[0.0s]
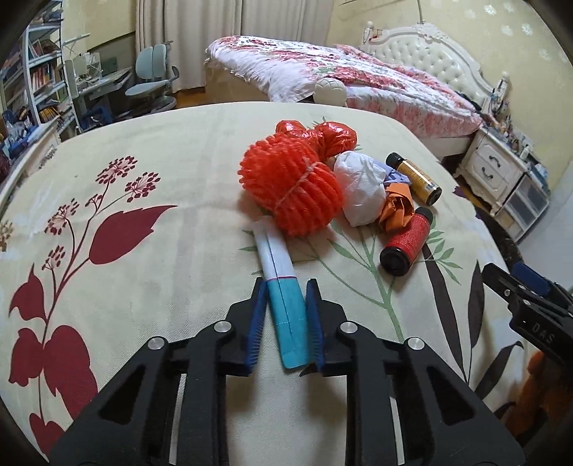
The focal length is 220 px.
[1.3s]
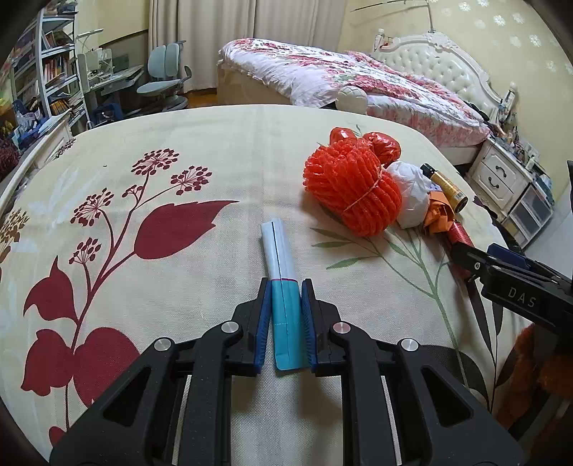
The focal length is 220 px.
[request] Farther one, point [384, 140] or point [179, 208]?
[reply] Point [384, 140].
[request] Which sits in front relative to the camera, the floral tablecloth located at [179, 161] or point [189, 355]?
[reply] Point [189, 355].
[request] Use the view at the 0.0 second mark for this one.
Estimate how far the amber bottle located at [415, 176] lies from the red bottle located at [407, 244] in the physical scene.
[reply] About 10.2cm.
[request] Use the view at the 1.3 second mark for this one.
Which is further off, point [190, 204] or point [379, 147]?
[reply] Point [379, 147].
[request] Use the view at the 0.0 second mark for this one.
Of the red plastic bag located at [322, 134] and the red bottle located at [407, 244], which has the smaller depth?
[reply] The red bottle.
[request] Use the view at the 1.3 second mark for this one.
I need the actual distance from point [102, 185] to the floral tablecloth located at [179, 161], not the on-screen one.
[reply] About 9.5cm.
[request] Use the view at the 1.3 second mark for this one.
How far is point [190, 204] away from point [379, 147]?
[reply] About 17.9cm.
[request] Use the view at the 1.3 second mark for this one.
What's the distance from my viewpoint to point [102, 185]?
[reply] About 17.2cm.
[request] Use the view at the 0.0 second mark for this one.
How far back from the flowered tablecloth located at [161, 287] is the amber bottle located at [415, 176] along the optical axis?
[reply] About 7.3cm.
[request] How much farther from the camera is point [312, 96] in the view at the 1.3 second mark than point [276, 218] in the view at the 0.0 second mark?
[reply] 40.9cm.
